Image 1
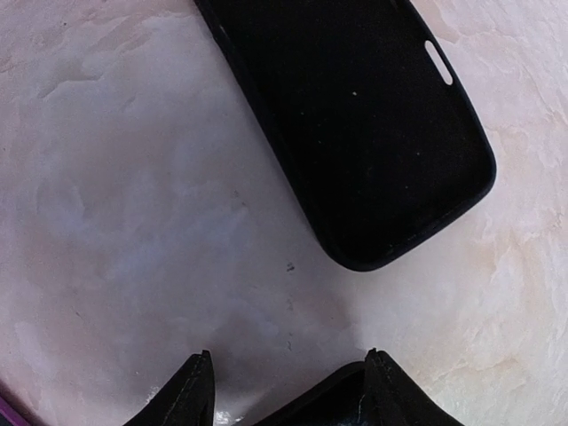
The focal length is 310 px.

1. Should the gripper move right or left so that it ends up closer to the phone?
right
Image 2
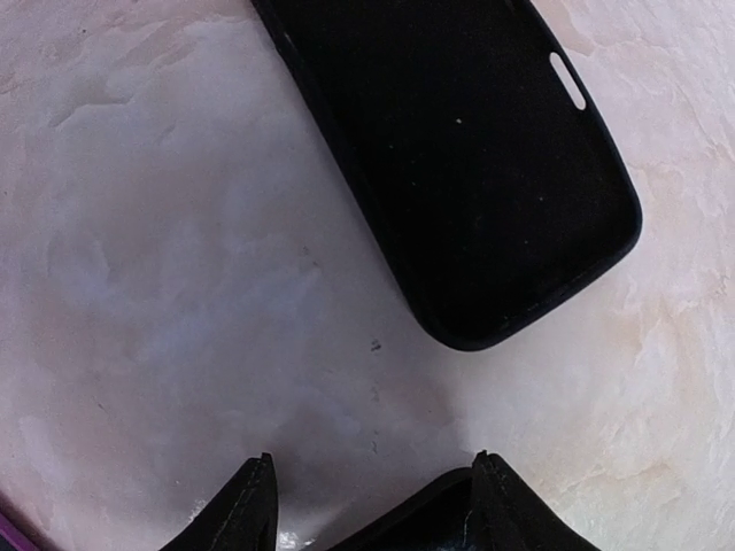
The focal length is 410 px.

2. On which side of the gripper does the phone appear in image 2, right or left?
right
